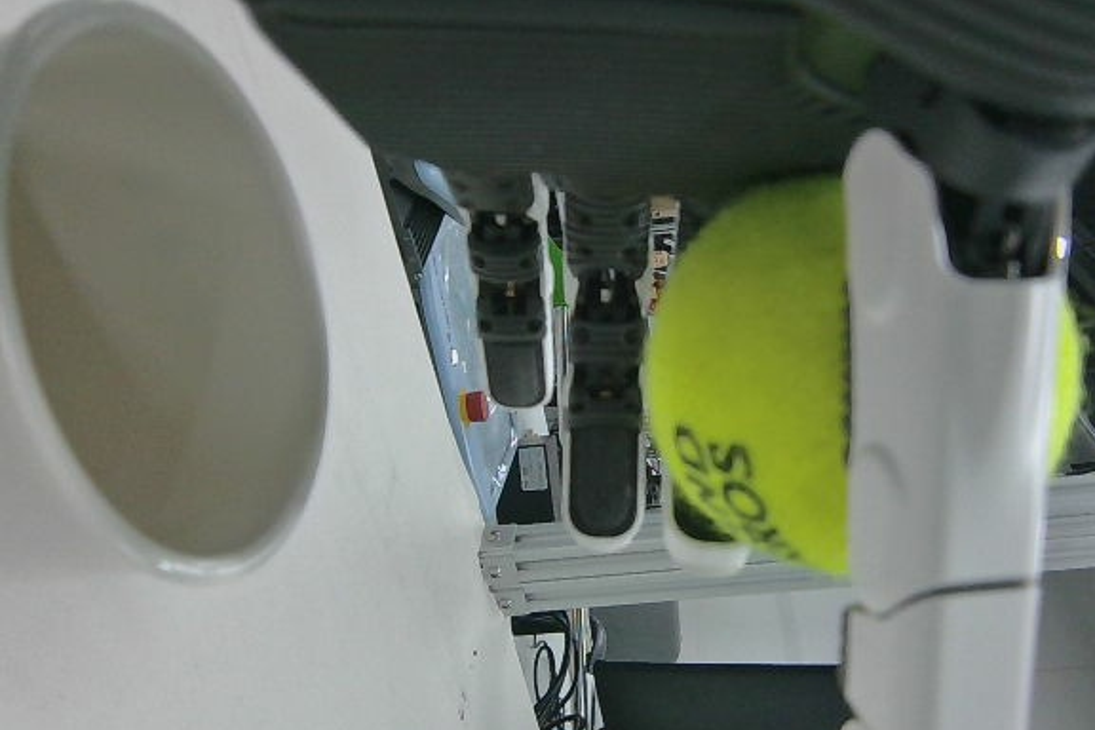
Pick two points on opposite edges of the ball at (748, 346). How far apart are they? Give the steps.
Actual span ≈ 4.3 cm
Edges: (748, 192), (748, 542)
Span in pixels = 542 − 192 = 350 px
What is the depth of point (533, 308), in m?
0.186
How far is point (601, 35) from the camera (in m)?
0.076
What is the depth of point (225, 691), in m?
0.299
